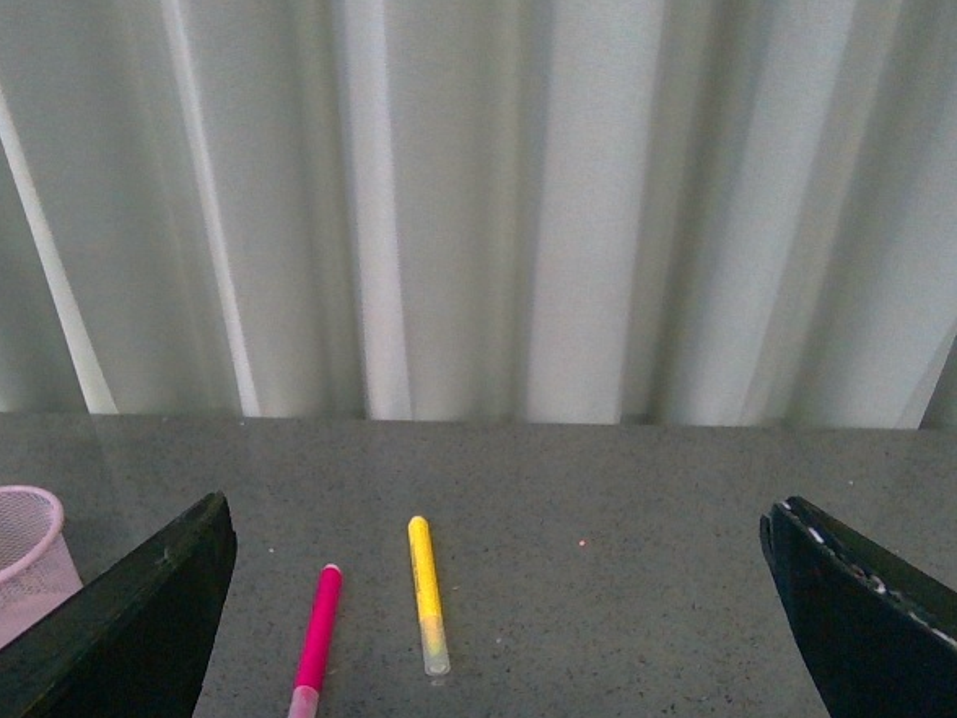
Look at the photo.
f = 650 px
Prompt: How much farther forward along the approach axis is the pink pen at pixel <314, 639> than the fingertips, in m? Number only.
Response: 0.195

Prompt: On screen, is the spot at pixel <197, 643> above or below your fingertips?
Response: below

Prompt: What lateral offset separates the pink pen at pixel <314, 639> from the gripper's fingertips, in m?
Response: left: 0.086

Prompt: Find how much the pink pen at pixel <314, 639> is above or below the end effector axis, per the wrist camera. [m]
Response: down: 0.286

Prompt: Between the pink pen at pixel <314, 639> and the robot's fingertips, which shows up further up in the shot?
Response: the robot's fingertips

